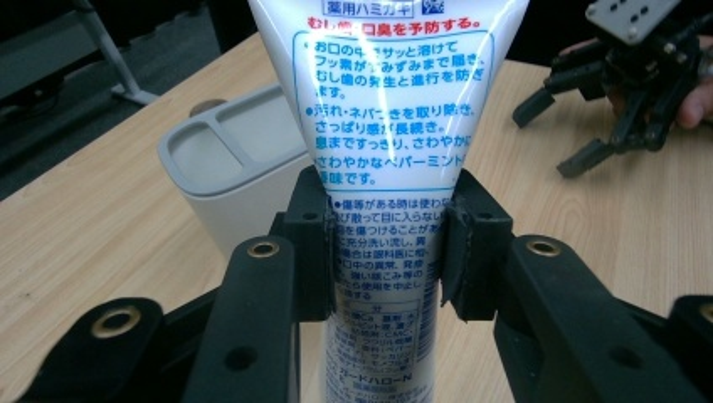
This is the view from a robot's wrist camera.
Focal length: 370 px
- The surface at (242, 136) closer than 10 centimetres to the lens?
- No
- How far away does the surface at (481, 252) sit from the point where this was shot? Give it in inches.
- 3.2 inches
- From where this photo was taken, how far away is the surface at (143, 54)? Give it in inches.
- 75.1 inches
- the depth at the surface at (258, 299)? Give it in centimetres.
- 6.2 centimetres
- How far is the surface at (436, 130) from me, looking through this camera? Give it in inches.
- 3.3 inches
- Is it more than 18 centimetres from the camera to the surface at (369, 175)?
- No
